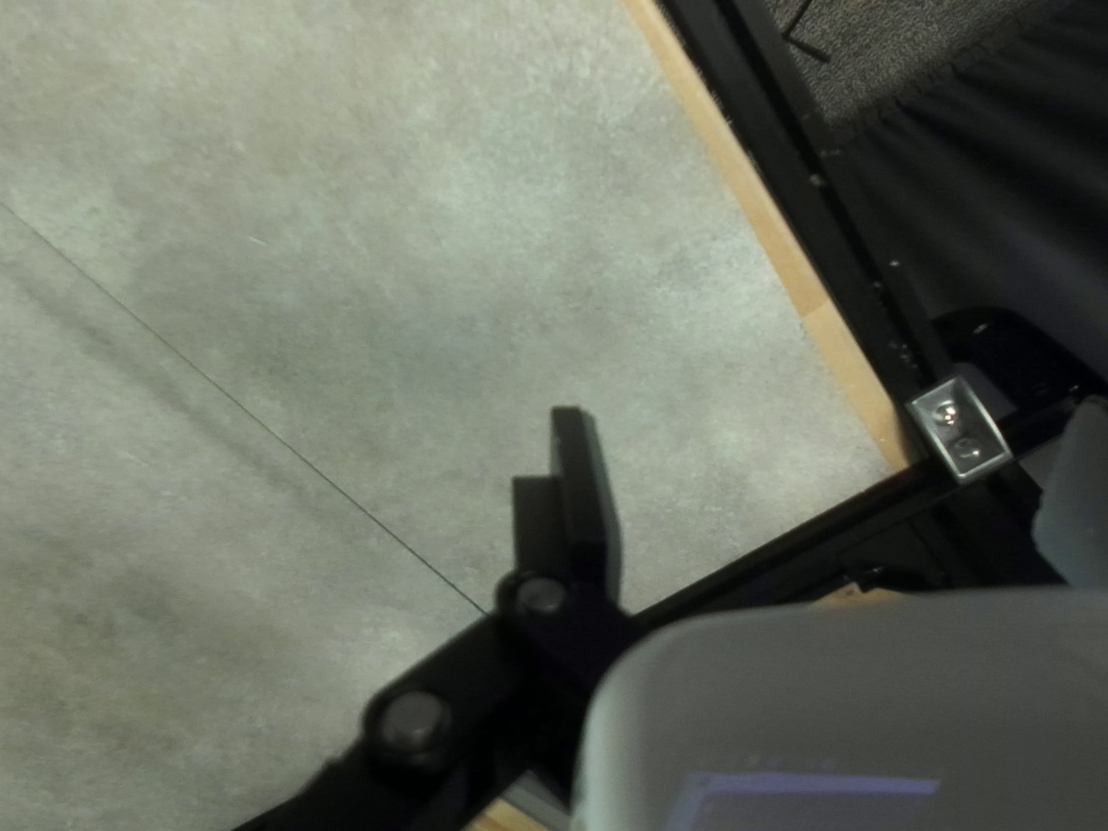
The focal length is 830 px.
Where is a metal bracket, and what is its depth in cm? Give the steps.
Pixel: (960, 430)
Edge pixels: (931, 387), (988, 473)
Span in the image = sqrt((988 - 931)^2 + (473 - 387)^2) = 103 px
Physical span: about 3.4 cm
Depth = focal length * physical span / span in the image = 830 * 3.4 / 103 = 27.4 cm
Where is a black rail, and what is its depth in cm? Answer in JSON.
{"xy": [806, 185], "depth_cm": 24.3}
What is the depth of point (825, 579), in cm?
30.6
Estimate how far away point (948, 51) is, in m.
0.984
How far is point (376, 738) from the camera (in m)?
0.093
